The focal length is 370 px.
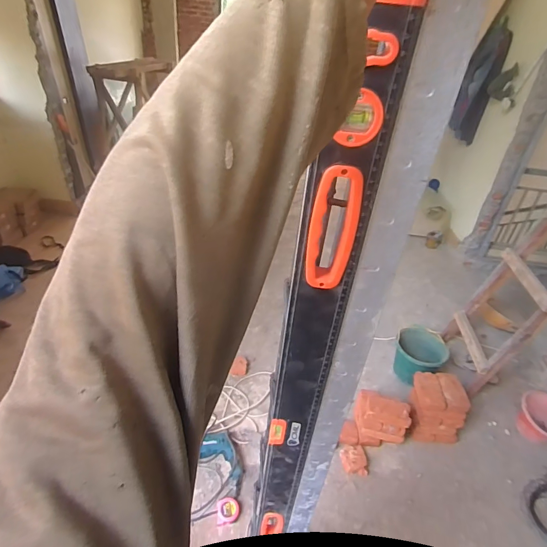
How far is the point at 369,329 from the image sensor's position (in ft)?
1.302

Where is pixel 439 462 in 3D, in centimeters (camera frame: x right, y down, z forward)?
(75.9, 86.2, 168.1)

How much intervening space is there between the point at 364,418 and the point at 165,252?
176.2cm

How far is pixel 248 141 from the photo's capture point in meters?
0.152

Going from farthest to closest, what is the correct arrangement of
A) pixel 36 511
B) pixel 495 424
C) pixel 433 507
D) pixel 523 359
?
pixel 523 359
pixel 495 424
pixel 433 507
pixel 36 511

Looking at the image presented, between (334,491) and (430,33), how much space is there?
1730 millimetres

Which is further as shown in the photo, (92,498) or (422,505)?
(422,505)

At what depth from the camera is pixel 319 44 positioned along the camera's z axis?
0.153 metres

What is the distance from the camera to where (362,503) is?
5.154ft

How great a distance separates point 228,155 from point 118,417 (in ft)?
0.363

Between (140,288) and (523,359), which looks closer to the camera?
(140,288)

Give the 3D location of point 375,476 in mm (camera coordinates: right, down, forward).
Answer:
(454, 906, 1640)

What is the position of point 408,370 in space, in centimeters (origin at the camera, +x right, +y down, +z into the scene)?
(72.2, 51.9, 196.5)

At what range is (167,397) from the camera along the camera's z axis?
153mm

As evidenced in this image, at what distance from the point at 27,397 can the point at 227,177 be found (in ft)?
0.382

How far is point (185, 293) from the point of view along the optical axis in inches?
5.77

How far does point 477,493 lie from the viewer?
160.7 cm

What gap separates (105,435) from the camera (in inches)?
5.41

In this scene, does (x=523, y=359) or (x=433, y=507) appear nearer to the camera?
(x=433, y=507)

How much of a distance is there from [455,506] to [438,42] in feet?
6.137

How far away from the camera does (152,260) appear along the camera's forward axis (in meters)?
0.144

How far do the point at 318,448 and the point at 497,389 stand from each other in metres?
2.056

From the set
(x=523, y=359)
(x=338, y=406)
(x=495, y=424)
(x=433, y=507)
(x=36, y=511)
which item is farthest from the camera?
(x=523, y=359)
